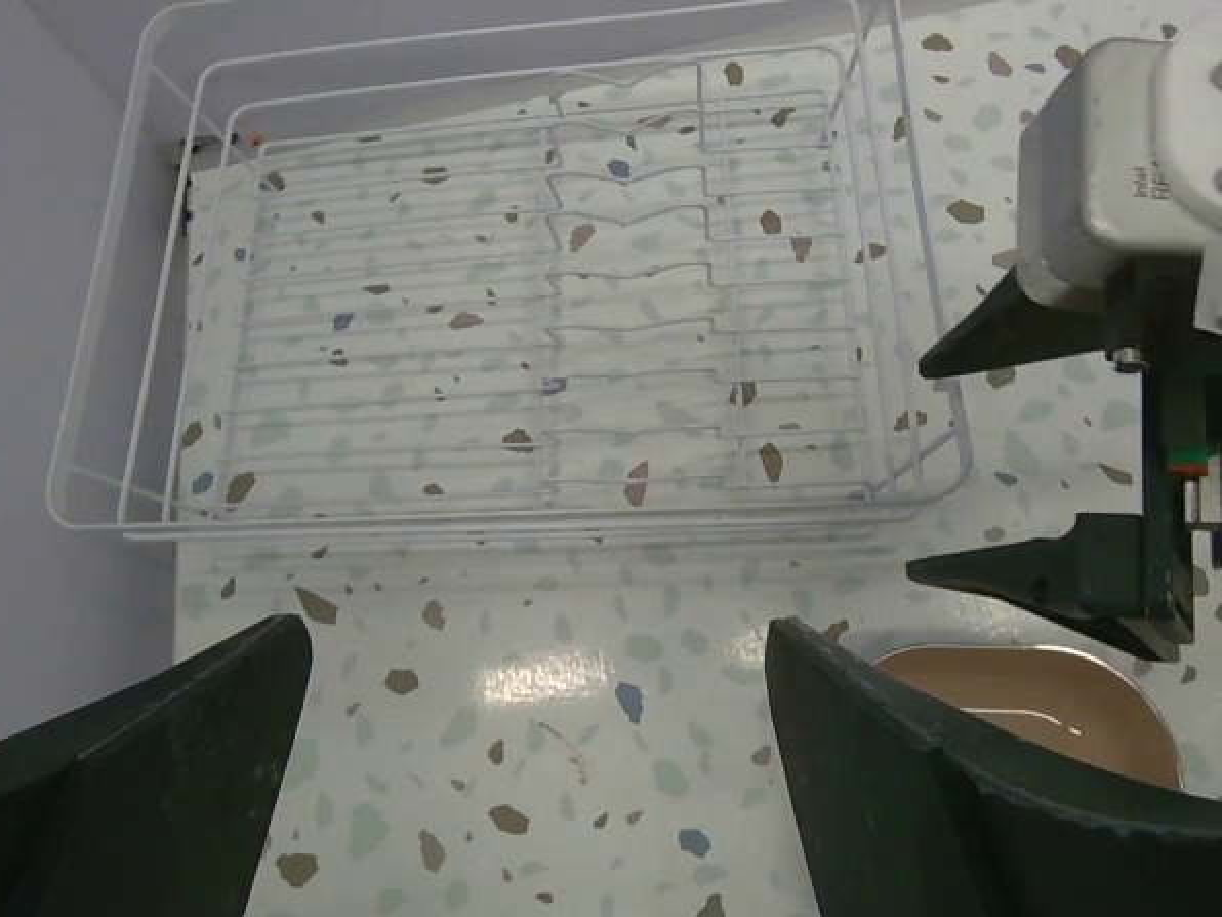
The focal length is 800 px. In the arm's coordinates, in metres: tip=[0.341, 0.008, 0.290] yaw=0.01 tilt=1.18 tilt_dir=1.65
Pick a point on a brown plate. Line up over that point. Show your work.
Brown plate: at (1061, 698)
Spot straight below the gripper: (643, 722)
Error right in the picture: about 0.193 m
Error up in the picture: about 0.006 m
Picture right, in the arm's axes = (cos(yaw), sin(yaw)) = (cos(0.01), sin(0.01)) = (1.000, 0.010)
Picture up, in the arm's axes = (-sin(yaw), cos(yaw)) = (-0.010, 1.000)
Move = error right * picture right + error up * picture up = 0.193 * (1.000, 0.010) + 0.006 * (-0.010, 1.000) = (0.193, 0.008) m
Goal = tip + move = (0.341, 0.008) + (0.193, 0.008) = (0.534, 0.016) m
Length of the move = sqrt(0.193^2 + 0.008^2) = 0.193 m
Lined up before moving (within 0.02 m)? 0.193 >= 0.02, so no
